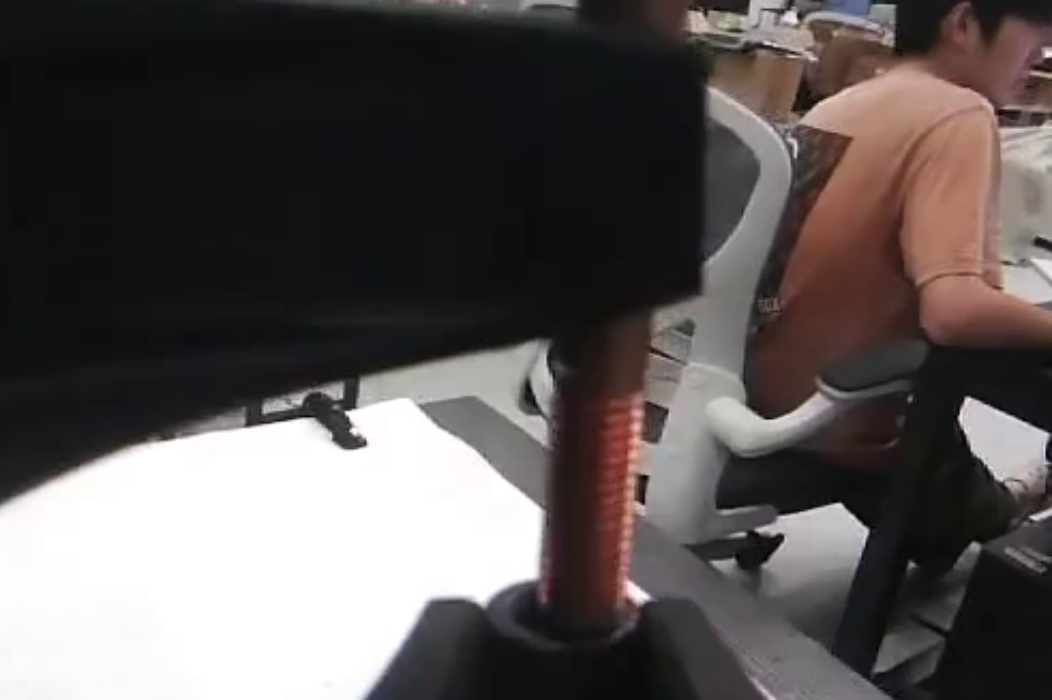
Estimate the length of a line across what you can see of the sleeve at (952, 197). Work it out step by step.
True span ≈ 11.2 cm
Edges: (902, 195), (990, 200)
Span in the image = √((990 - 902)² + (200 - 195)²) = 88 px
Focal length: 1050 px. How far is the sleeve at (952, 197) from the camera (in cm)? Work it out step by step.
Distance = focal length · true span / span in the image = 1050 · 11.2 / 88 = 133.6 cm
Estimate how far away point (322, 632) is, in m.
0.594
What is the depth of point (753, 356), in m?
1.554
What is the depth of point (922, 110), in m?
1.436
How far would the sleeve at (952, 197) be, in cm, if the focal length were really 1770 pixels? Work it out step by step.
Distance = focal length · true span / span in the image = 1770 · 11.2 / 88 = 225.3 cm
